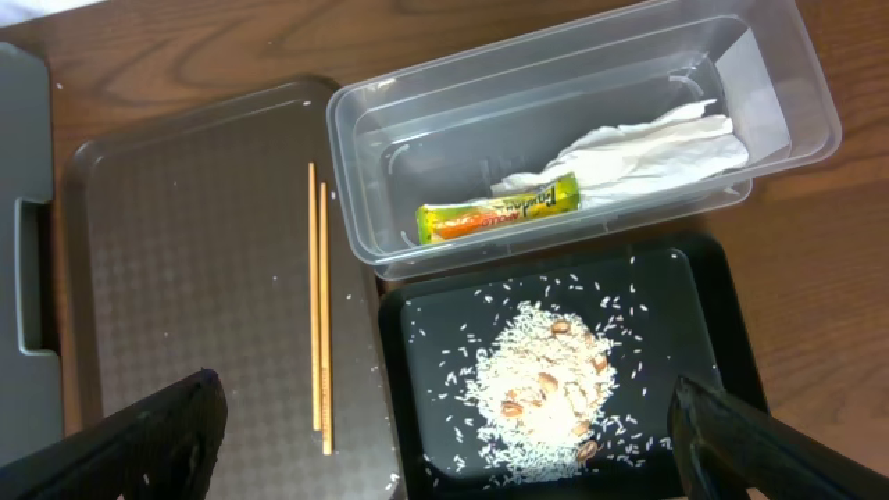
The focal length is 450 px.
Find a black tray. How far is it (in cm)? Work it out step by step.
Location: (689, 327)
Opposite edges: (395, 415), (752, 352)
Apparent size = sqrt((752 - 395)^2 + (415 - 352)^2) = 363 px
Physical size ≈ 28.3 cm
Depth = focal length * physical size / apparent size = 450 * 28.3 / 363 = 35.1 cm
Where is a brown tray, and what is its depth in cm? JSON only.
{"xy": [184, 195], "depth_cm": 43.9}
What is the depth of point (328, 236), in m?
0.412
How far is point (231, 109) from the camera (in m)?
0.442
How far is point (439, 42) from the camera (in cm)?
42.7
